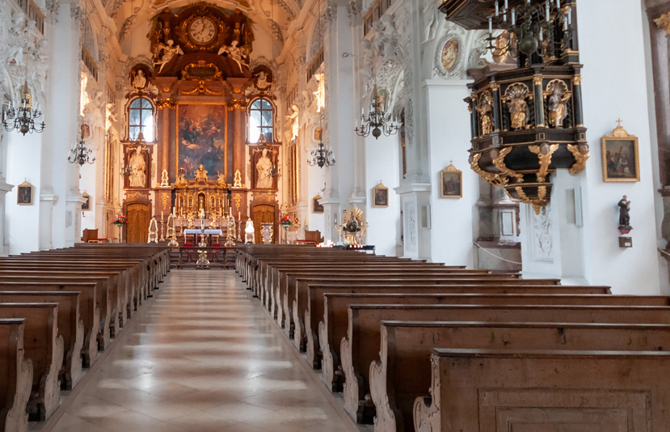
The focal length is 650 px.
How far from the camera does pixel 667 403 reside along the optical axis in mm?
2809

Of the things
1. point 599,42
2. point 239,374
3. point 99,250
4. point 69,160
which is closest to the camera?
point 239,374

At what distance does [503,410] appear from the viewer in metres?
2.70

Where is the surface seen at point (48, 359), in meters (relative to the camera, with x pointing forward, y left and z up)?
(3.75, 1.74, -0.88)

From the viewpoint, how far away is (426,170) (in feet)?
38.0

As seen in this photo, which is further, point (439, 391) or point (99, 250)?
point (99, 250)

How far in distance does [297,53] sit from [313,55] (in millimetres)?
3515

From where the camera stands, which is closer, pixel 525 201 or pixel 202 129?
pixel 525 201

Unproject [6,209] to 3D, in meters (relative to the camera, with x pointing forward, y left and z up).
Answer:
(13.03, 7.12, 0.12)

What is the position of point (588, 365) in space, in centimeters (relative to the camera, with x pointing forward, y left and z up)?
(275, -92, -55)

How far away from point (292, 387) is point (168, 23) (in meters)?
25.4

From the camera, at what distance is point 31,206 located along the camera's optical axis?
44.0ft

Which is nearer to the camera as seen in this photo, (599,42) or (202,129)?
(599,42)

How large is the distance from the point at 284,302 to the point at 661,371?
5216 mm

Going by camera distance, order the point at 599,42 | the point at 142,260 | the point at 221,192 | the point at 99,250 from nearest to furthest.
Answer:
the point at 599,42 → the point at 142,260 → the point at 99,250 → the point at 221,192

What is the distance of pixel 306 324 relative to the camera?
5874 mm

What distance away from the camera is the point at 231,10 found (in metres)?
27.5

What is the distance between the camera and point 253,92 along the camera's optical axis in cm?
2858

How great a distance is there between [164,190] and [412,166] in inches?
692

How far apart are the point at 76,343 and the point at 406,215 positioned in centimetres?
825

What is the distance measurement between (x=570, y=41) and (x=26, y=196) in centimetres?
1099

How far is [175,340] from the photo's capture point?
22.2 feet

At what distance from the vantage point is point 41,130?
13.4m
